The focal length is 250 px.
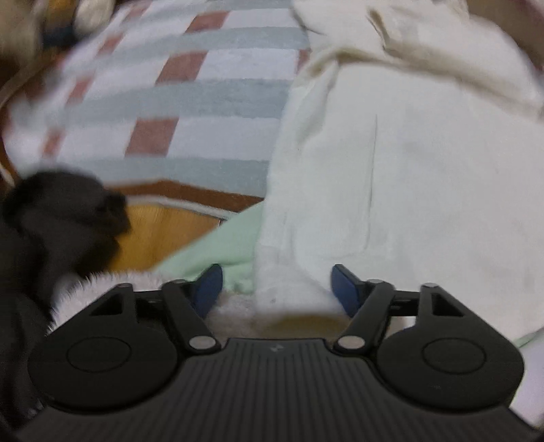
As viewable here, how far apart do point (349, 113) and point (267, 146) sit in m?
0.097

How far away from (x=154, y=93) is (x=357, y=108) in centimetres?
27.1

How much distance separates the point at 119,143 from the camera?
0.917 feet

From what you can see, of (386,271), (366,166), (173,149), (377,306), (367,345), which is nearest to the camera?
(367,345)

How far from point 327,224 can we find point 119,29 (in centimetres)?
60.7

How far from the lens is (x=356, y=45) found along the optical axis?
0.288 meters

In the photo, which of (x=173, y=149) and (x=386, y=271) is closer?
(x=386, y=271)

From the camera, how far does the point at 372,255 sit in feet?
0.627

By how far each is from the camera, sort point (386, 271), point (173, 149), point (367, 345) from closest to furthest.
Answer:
point (367, 345), point (386, 271), point (173, 149)

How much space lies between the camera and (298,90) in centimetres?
26.4

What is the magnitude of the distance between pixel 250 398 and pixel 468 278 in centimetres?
22.7

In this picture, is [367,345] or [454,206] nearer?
[367,345]

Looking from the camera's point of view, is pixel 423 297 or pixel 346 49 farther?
pixel 346 49

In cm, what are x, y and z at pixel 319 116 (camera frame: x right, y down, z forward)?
(4.7, -10.2, 25.5)

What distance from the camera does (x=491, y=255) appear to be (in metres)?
0.184

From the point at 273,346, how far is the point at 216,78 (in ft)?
1.089

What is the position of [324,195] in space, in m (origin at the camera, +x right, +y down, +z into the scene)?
(0.043, -0.014, 0.217)

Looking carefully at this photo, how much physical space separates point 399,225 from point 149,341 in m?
0.205

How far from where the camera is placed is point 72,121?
303mm

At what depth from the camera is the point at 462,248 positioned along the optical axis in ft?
0.623

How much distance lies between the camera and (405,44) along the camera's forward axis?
282mm

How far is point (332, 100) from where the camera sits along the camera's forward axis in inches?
10.37

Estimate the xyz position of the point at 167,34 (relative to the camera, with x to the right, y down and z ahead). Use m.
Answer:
(-0.199, -0.324, 0.351)
